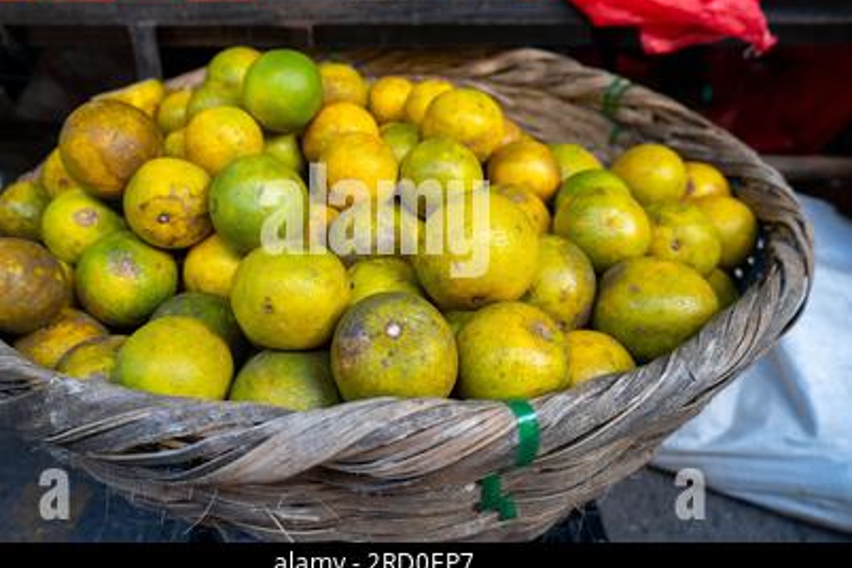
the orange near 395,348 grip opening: 7 cm
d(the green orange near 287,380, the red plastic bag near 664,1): 53 cm
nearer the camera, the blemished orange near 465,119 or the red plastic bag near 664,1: The blemished orange
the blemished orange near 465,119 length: 6 cm
